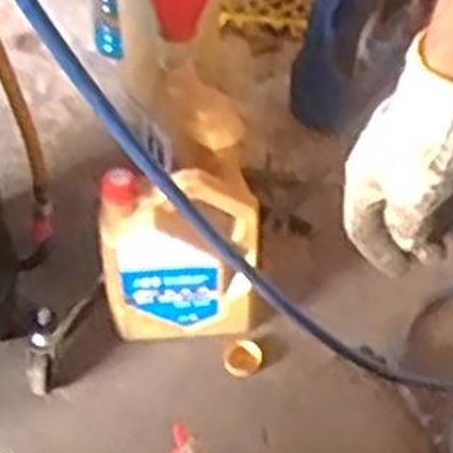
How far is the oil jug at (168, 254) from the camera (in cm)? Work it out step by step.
Opposite edges: (182, 169), (182, 340)
Real size ≈ 23.8 cm
Size in pixels = 340 - 169 = 171 px
Focal length ≈ 1050 px
Depth = focal length * real size / size in pixels = 1050 * 23.8 / 171 = 146.1 cm
